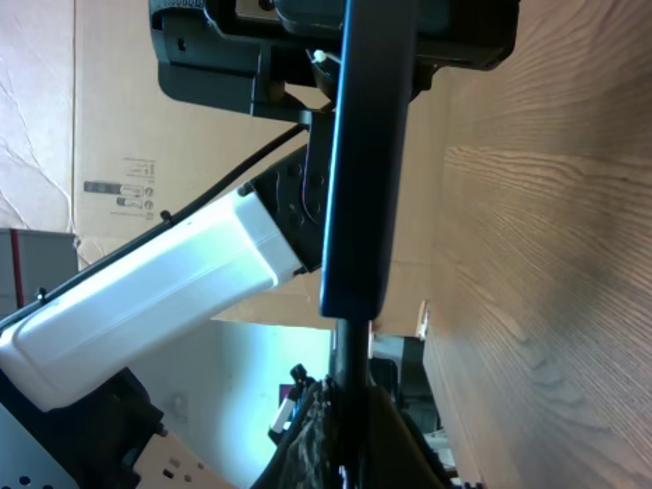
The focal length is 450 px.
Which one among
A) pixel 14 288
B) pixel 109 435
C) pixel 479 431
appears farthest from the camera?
pixel 14 288

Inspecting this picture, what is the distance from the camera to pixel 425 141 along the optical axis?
0.785 meters

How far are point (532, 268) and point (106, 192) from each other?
2.383 ft

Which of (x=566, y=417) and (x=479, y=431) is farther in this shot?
(x=479, y=431)

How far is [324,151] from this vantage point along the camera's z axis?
0.220 meters

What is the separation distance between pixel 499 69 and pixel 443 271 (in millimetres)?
355

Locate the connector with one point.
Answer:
(352,337)

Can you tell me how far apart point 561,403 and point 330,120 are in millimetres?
272

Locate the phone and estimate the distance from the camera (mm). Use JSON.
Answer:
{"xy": [366, 146], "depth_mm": 58}

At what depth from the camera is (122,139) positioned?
0.810 meters

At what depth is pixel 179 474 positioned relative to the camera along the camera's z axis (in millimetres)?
320

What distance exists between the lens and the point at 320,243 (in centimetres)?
23.8

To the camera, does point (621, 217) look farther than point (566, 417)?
No

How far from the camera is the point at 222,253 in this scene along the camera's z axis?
253 millimetres

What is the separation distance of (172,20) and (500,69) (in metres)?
0.413

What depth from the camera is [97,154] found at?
2.674 feet

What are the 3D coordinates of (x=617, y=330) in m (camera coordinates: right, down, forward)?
(0.177, 0.052, 0.261)

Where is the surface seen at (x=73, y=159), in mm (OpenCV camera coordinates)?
(-438, -148, 817)

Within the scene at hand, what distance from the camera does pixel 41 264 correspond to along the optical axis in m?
2.920
